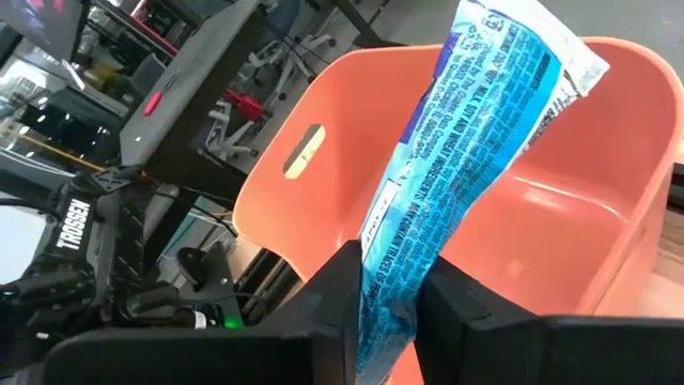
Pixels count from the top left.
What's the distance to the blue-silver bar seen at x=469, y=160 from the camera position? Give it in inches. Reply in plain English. Roughly 3.0 inches from the viewpoint.
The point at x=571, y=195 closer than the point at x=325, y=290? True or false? false
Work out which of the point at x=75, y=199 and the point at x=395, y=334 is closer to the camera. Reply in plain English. The point at x=395, y=334 is closer.
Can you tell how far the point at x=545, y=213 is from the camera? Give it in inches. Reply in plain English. Close to 9.7 inches.
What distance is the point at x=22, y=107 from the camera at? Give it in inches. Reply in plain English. Roughly 101.1 inches.
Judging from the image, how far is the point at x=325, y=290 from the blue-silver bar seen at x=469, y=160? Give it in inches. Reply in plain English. Just about 1.6 inches.
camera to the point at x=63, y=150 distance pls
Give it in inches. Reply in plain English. It's about 107.4 inches away.
